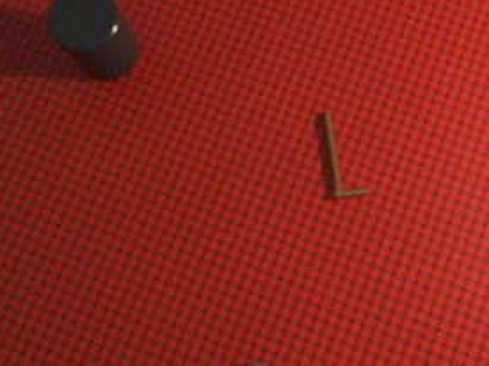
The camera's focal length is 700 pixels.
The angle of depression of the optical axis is 79°.
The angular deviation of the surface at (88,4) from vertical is 90°.
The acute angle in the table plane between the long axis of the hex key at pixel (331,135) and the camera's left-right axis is 83°.
